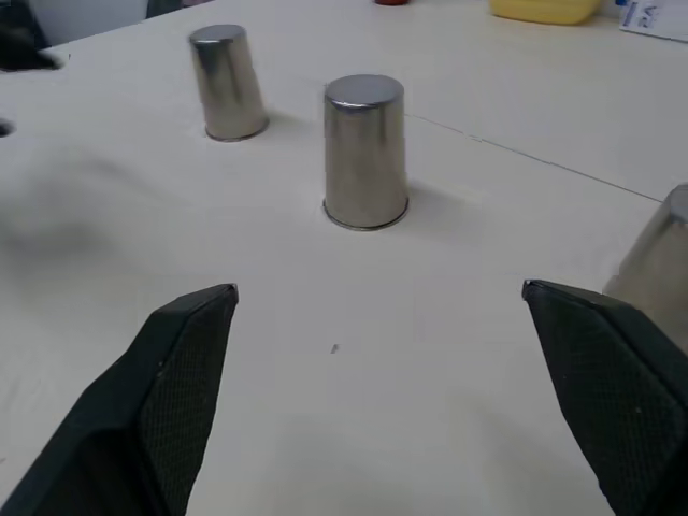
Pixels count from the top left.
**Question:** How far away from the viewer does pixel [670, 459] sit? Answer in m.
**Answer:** around 0.058 m

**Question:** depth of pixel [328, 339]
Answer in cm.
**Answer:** around 20.3 cm

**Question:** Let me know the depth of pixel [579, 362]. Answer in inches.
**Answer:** around 3.1 in

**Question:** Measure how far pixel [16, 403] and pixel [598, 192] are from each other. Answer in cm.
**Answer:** around 34.4 cm

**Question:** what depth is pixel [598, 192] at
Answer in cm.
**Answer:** around 27.5 cm

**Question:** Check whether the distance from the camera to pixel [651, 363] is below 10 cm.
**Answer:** yes

